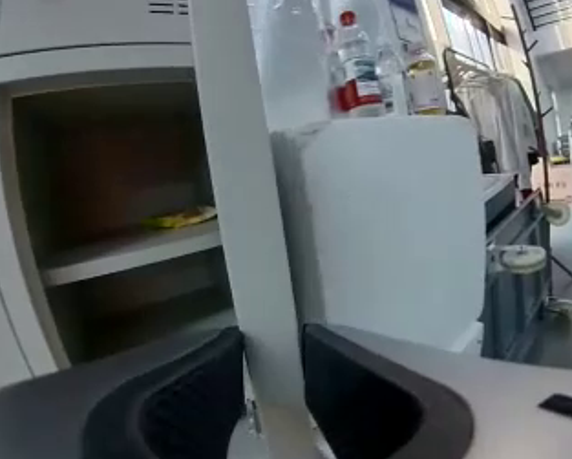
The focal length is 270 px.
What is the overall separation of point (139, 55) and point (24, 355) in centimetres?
35.1

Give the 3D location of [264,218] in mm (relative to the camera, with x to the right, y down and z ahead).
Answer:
(-8, -4, 98)

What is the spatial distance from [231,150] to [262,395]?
99 mm

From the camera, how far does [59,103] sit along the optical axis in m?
0.26

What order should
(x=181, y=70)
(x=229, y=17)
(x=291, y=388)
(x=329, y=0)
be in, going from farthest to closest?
(x=329, y=0) > (x=181, y=70) > (x=291, y=388) > (x=229, y=17)

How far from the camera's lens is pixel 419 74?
1.624ft

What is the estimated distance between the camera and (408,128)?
40.6 centimetres

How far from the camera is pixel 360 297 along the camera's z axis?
15.25 inches

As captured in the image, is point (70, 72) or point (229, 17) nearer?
point (229, 17)

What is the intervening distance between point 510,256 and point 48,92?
1032 millimetres

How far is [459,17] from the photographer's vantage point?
87.03 inches

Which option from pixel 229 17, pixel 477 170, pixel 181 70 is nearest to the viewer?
pixel 229 17

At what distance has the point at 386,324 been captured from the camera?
0.42 m

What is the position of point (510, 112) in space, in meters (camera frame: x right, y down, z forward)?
(1.592, -0.771, 1.561)

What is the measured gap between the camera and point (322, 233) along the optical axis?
339mm

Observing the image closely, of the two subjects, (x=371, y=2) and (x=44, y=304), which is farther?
(x=371, y=2)

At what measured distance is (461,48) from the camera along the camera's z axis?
7.119 ft

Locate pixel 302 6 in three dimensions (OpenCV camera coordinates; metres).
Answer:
(0.038, -0.420, 0.430)

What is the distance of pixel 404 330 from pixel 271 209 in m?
0.45

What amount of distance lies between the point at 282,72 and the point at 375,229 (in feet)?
0.99

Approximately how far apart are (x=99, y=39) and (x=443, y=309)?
0.70 metres

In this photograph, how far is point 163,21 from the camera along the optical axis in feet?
0.82

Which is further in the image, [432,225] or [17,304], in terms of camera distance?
[432,225]
